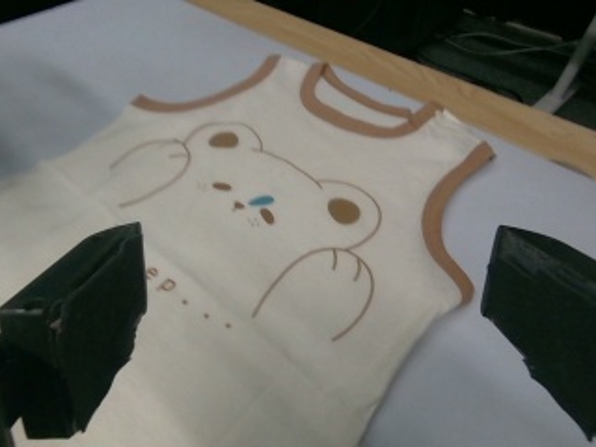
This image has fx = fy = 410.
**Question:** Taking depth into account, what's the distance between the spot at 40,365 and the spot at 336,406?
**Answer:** around 14.9 cm

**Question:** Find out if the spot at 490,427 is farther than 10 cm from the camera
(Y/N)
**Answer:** Y

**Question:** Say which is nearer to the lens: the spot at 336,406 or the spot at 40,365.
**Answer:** the spot at 40,365

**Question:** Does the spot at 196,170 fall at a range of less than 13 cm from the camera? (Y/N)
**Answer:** N

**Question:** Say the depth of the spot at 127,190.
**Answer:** around 26.8 cm

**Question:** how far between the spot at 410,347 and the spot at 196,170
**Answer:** around 18.1 cm

